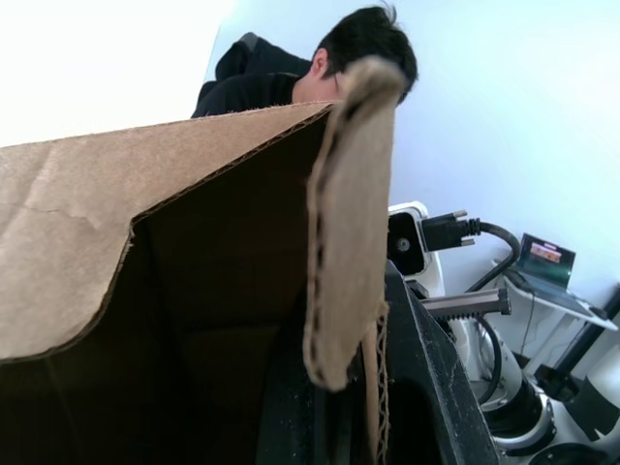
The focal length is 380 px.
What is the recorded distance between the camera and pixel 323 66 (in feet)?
2.89

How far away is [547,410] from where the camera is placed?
0.32 m

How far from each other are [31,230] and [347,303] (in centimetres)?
5.6

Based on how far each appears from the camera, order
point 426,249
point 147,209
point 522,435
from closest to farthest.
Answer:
point 147,209
point 426,249
point 522,435

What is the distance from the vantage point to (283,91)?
3.013 feet

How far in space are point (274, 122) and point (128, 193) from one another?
27 mm

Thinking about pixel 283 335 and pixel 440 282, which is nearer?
pixel 283 335

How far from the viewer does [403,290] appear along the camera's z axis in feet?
0.25

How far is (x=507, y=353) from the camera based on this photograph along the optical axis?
0.991ft

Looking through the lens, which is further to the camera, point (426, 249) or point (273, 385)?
point (426, 249)

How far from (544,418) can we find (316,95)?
2.513 feet

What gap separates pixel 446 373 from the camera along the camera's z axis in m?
0.07

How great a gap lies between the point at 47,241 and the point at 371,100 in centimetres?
5.8

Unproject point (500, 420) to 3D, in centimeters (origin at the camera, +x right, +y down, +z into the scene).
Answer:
(15.8, 15.9, 31.3)

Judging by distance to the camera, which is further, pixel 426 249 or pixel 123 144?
pixel 426 249

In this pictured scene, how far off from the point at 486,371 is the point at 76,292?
303mm

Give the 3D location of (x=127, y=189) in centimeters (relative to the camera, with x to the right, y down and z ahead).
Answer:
(-3.1, -0.7, 6.4)

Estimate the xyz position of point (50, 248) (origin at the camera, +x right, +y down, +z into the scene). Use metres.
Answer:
(-0.043, 0.003, 0.063)

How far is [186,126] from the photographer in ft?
0.23

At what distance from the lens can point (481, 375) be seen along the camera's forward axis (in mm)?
288

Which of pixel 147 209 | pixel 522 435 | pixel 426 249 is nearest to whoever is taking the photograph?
pixel 147 209

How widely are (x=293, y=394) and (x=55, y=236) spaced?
0.157 ft

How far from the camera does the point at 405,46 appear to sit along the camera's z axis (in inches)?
34.65
